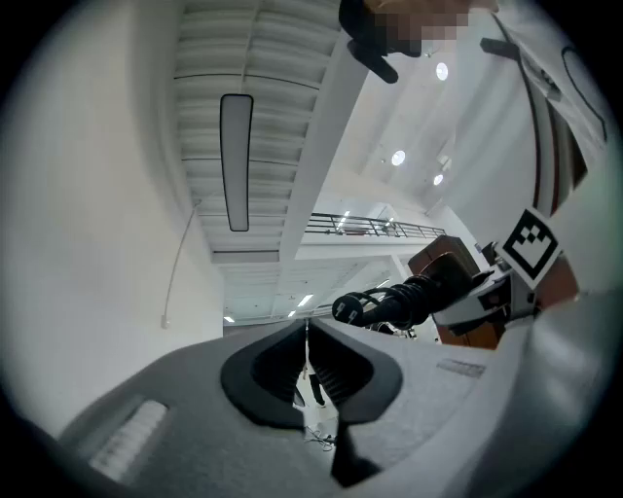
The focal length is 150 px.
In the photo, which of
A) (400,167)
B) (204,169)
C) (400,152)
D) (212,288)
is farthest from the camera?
(400,167)

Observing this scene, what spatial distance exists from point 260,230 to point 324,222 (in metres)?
1.91

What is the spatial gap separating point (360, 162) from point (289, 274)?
15.271 feet

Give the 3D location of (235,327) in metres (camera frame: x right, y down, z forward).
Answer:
(-3.183, 3.521, 5.613)

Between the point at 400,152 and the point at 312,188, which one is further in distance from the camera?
the point at 400,152

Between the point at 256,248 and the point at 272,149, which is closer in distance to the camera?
the point at 272,149

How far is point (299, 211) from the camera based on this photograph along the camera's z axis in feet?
5.53

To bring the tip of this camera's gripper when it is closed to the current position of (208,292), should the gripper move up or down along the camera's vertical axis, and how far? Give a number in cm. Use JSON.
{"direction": "down", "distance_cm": 62.3}

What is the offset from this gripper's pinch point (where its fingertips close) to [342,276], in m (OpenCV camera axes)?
(1.054, 0.861, 4.326)

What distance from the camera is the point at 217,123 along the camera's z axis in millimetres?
870

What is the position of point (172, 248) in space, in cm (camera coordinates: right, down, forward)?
(-116.0, 1.1, 100.5)

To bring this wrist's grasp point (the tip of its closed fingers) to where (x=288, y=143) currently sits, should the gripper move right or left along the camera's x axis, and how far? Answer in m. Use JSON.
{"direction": "left", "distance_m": 0.184}

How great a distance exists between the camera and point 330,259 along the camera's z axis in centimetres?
272.9

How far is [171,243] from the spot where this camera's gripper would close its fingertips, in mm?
1461

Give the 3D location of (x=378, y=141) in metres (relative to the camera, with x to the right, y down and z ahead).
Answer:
(2.419, -3.646, 4.137)

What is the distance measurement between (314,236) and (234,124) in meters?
2.25

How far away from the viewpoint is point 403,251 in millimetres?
3491

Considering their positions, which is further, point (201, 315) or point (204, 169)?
point (201, 315)

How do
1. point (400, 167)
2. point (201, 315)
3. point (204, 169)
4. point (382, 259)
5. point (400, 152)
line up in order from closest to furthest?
point (204, 169)
point (201, 315)
point (382, 259)
point (400, 152)
point (400, 167)

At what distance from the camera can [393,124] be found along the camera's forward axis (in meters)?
3.63

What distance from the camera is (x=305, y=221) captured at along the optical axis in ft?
5.75

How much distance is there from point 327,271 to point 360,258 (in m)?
1.10

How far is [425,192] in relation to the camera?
251.20 inches

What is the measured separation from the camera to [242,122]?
2.283 ft

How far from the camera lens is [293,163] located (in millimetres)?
1366

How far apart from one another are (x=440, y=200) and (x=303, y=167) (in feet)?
28.95

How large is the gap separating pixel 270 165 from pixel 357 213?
5.19 meters
